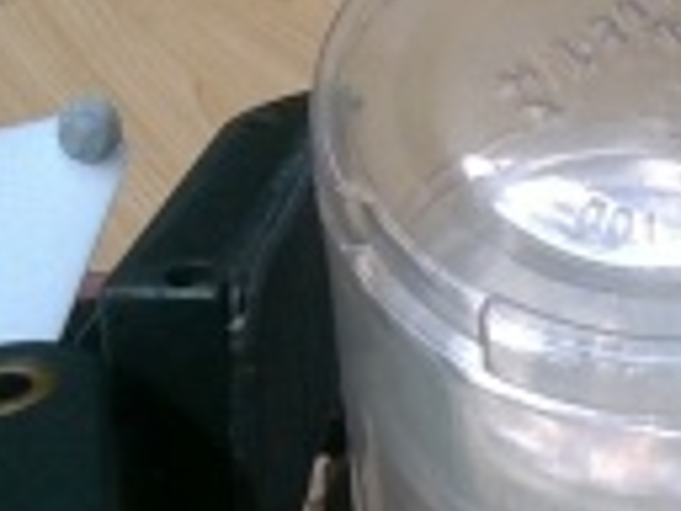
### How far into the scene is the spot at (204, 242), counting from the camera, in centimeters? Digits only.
7.7

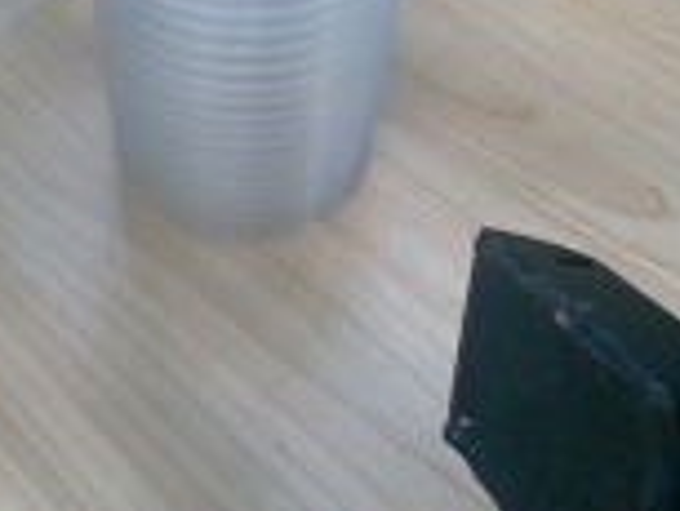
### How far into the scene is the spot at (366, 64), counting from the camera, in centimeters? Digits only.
22.0

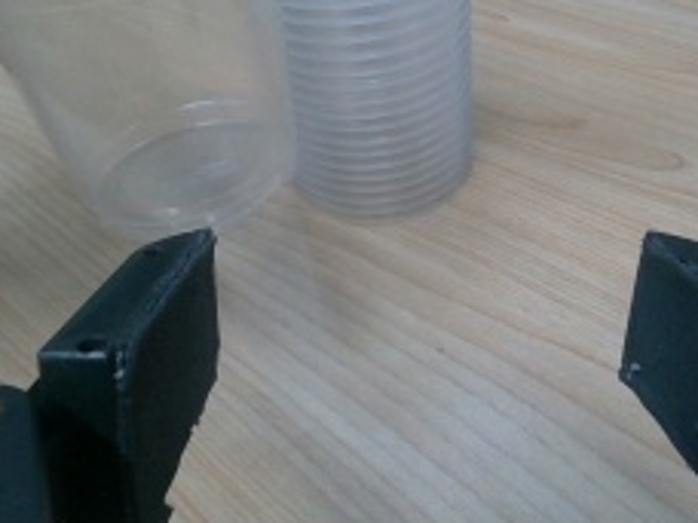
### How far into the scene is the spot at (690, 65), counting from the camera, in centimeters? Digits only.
28.1

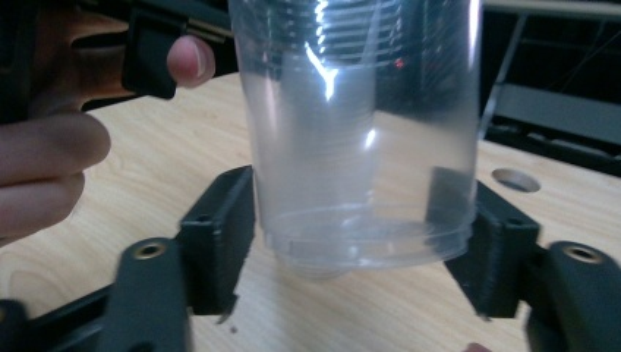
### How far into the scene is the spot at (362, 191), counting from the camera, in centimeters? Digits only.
7.2

